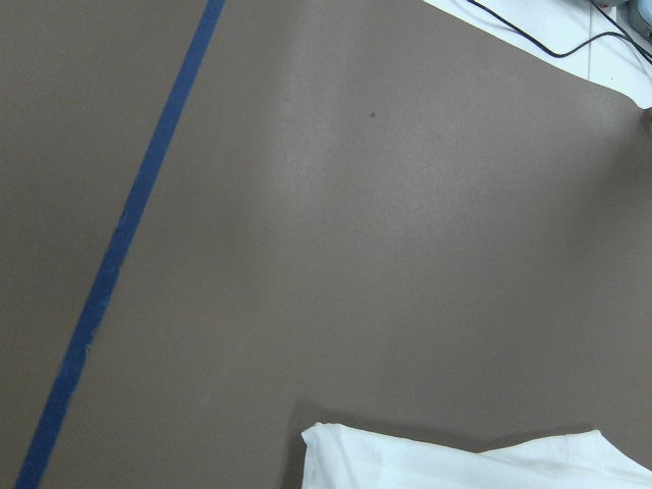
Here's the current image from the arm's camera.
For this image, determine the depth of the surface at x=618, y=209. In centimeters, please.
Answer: Maybe 37.7 cm.
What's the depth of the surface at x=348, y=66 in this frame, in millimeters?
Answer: Depth: 327 mm.
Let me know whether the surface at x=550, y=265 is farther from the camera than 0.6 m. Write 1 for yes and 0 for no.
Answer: 0
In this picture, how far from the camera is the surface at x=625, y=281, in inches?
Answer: It's 14.1 in away.
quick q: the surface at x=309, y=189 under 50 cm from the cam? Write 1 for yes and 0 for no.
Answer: 1
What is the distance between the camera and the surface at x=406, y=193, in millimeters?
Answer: Roughly 316 mm from the viewpoint.
